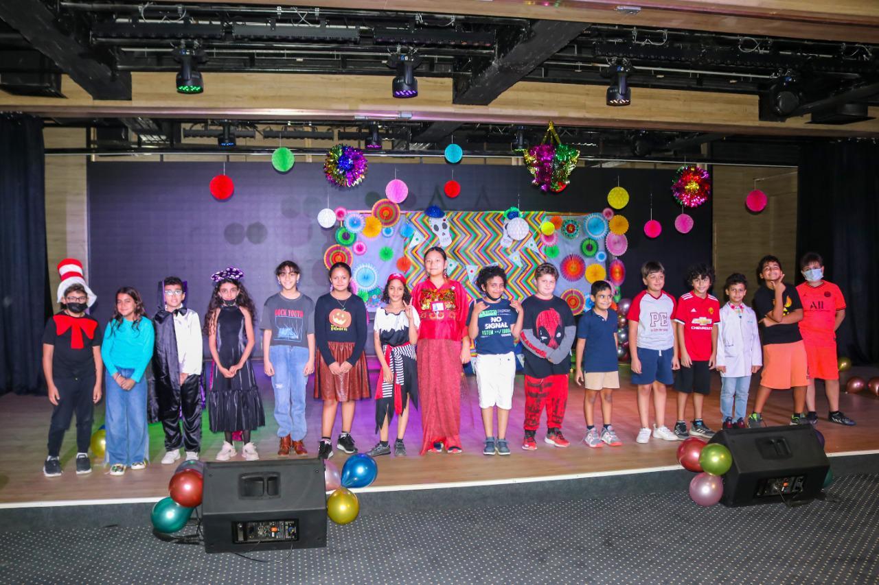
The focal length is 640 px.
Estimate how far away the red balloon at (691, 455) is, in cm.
403.5
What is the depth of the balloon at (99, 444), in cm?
444.5
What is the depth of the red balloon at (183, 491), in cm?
342.0
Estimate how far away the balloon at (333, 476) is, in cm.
368.6
